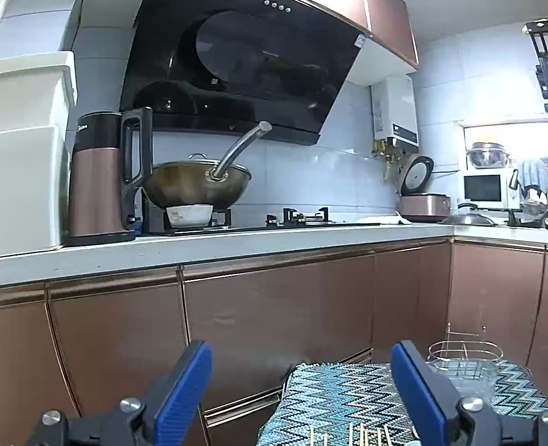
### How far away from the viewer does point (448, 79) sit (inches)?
63.8 in from the camera.

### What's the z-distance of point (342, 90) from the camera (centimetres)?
Maybe 157.2 cm.

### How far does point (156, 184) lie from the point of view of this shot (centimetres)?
Roughly 73.5 cm from the viewpoint.

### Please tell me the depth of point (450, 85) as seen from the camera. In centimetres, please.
161.6 cm, roughly.

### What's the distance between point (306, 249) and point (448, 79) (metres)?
Straight line: 1.790 m.

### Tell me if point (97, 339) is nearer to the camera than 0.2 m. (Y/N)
N

